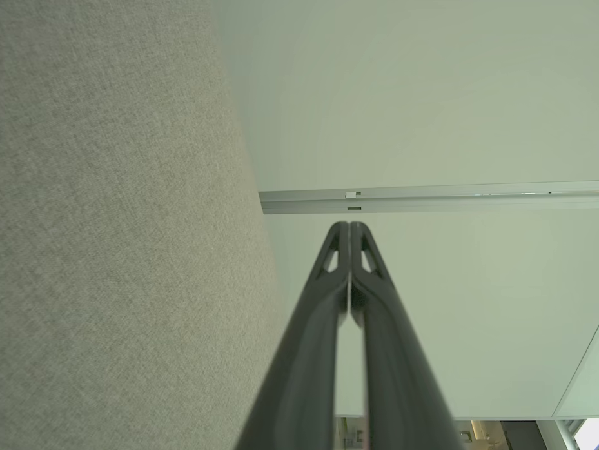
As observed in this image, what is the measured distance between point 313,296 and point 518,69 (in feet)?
2.203

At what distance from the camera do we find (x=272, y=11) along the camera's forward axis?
0.569 metres

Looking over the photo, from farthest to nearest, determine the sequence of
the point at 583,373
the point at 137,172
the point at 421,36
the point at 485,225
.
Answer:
the point at 583,373 > the point at 485,225 > the point at 421,36 > the point at 137,172

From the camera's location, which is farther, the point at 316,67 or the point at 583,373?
the point at 583,373

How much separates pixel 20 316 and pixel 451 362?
3.841 feet

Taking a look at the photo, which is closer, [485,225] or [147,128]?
[147,128]

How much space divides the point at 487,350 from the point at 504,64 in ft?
2.819

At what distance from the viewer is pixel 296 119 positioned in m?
0.676

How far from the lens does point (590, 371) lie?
0.903 metres

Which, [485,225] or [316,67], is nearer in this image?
[316,67]

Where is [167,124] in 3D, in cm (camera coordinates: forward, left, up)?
(24.0, 9.6, 7.5)

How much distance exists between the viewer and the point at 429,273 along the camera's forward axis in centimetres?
83.5

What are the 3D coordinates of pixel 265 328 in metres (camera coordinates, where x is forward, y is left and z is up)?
(0.447, 0.045, -0.143)

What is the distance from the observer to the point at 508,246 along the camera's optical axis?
73.4cm

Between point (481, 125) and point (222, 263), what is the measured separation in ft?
1.885

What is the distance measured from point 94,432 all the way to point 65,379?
1.55 inches

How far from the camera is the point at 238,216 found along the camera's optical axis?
0.366m

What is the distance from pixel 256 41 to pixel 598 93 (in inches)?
25.82

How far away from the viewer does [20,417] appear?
14.4 centimetres

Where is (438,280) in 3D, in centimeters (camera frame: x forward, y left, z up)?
(84.3, -39.0, -15.4)

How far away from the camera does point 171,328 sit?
242mm

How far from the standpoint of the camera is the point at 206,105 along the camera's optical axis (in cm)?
29.7

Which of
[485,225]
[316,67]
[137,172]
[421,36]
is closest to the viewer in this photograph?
[137,172]
